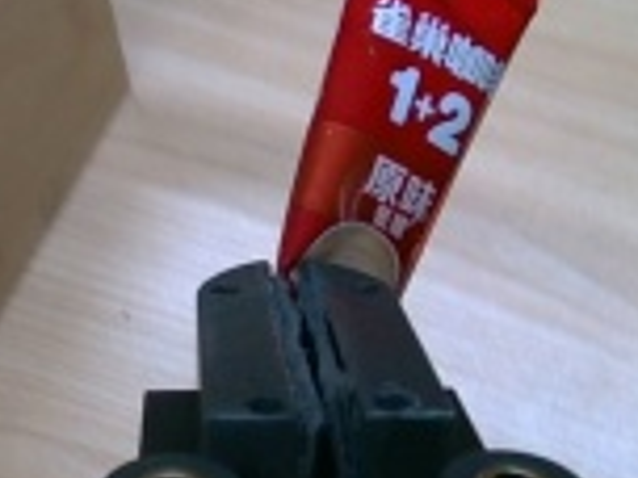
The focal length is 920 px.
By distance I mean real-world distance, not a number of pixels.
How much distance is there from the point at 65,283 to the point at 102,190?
29 mm

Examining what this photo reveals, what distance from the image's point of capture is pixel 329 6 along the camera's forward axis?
0.28 meters

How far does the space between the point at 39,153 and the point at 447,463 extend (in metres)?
0.17

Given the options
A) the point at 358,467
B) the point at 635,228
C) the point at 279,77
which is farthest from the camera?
the point at 279,77

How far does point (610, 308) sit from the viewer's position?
22.9 cm

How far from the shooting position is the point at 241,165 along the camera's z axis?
0.25 m

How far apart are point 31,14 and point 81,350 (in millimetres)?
80

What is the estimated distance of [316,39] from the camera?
0.889ft

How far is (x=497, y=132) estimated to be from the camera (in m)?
0.25

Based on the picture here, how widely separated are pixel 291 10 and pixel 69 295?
111mm

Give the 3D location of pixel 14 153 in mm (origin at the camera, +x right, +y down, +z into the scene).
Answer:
(-71, -20, 208)

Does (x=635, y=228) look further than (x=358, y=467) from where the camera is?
Yes

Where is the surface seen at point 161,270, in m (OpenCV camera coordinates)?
(-0.041, 0.008, 0.231)

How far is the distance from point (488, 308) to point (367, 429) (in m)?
0.16

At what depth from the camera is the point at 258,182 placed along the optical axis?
245 millimetres

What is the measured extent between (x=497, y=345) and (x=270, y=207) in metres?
0.07

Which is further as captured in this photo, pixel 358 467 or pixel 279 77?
pixel 279 77

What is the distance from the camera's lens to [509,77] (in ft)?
0.87

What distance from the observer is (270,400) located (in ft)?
0.26

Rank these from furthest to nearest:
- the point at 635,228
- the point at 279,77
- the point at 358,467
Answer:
the point at 279,77 > the point at 635,228 > the point at 358,467

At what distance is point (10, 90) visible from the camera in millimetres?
198

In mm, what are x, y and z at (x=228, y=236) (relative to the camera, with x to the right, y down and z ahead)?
(-24, -1, 237)
